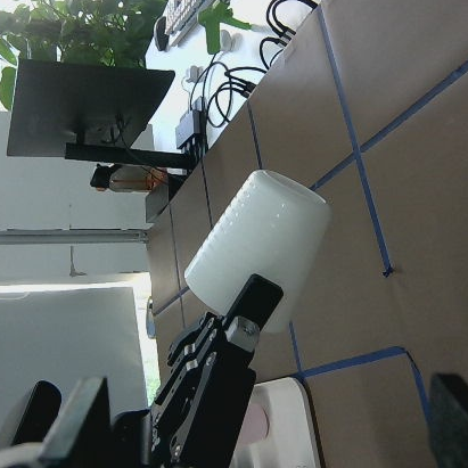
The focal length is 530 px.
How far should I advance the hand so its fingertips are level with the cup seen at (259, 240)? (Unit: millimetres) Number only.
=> 158
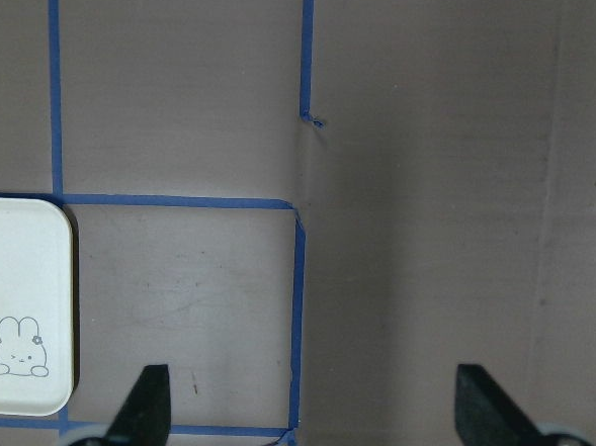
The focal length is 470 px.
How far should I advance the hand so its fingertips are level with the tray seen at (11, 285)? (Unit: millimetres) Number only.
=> 306
